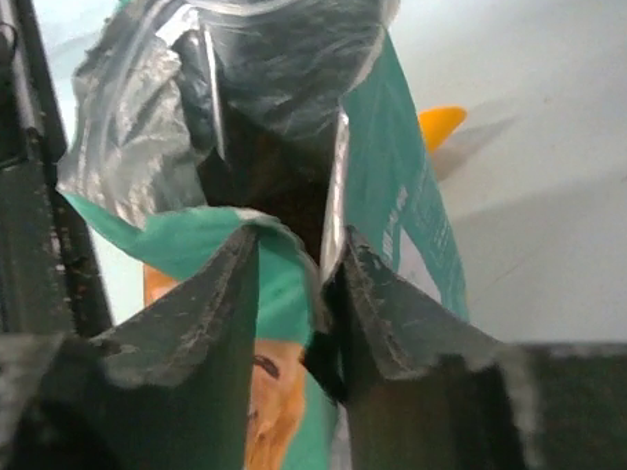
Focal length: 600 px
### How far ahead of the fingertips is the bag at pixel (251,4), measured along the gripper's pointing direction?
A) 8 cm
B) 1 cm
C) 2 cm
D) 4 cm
A)

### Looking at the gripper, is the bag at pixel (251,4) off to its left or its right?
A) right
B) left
B)

